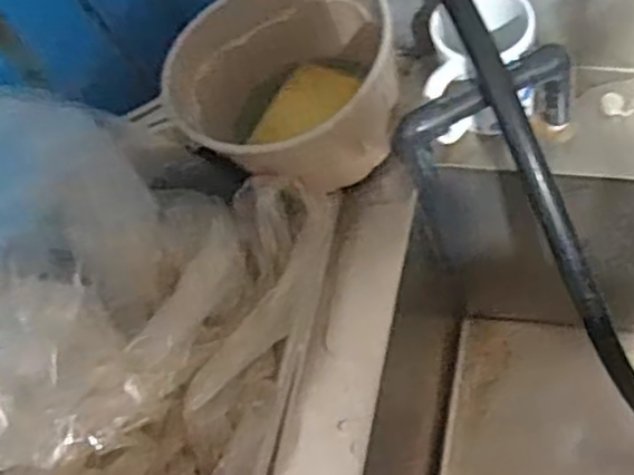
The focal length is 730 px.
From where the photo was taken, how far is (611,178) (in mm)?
590

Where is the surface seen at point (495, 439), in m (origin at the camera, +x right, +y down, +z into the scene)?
(0.213, 0.245, 0.849)

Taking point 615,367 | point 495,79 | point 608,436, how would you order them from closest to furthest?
point 495,79 < point 615,367 < point 608,436

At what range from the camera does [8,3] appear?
0.579 m

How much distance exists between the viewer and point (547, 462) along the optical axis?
825 millimetres

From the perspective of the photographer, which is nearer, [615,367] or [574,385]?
[615,367]

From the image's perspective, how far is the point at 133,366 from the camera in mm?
526

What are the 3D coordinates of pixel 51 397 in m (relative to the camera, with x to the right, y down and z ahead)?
(-0.143, 0.093, 0.466)

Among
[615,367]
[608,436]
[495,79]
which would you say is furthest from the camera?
[608,436]

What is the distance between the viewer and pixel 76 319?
501 millimetres

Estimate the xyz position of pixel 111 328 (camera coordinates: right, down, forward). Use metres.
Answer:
(-0.125, 0.061, 0.521)

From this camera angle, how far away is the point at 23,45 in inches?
23.12

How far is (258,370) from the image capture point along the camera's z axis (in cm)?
56.2

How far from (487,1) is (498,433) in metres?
0.515

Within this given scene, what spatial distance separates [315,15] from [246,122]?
11.2 centimetres

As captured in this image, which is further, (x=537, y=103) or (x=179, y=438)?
(x=537, y=103)

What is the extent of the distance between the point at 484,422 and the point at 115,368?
0.494 meters

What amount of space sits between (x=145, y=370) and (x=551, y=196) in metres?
0.310

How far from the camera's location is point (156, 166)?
0.582 meters

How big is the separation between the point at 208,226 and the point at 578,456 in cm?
52.2

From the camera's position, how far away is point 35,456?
0.471 m

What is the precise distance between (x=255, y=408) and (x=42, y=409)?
143 mm
